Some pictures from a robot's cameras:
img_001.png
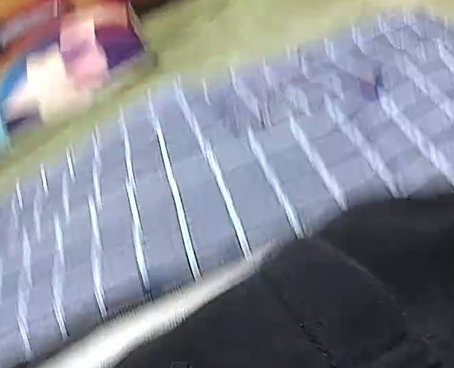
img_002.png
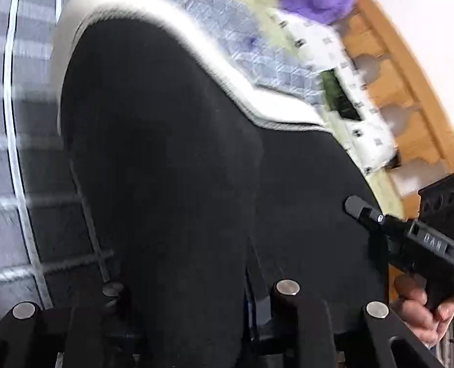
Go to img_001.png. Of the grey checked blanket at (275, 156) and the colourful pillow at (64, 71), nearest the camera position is the grey checked blanket.
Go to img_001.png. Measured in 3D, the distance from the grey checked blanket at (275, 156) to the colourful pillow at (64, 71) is 47.3 cm.
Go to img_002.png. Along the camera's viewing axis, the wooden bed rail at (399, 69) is 104.4 cm out.
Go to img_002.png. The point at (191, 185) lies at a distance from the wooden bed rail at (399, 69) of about 129.7 cm.
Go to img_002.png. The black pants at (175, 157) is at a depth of 9.0 cm.
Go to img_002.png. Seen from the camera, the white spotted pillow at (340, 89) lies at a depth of 88.0 cm.
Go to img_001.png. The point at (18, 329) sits 33.0 cm from the camera.
